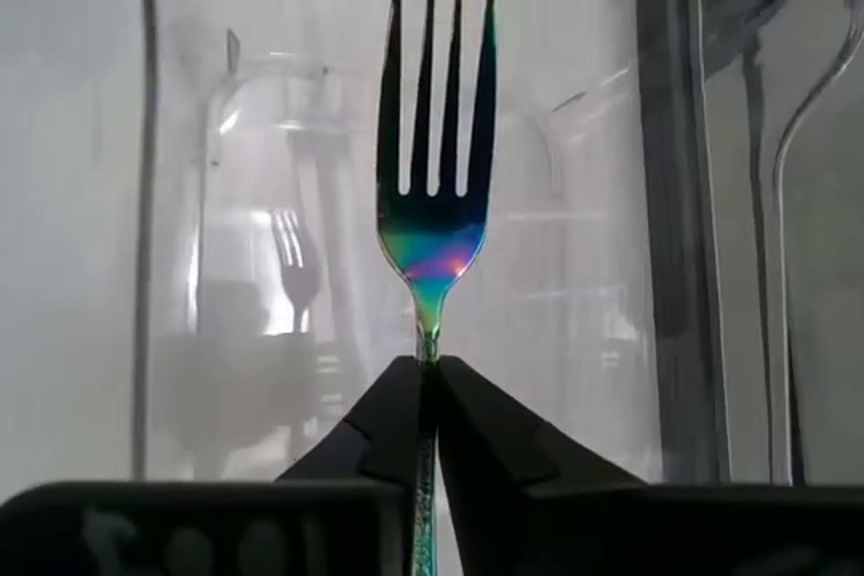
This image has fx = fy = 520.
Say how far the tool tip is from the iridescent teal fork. 3.2 cm
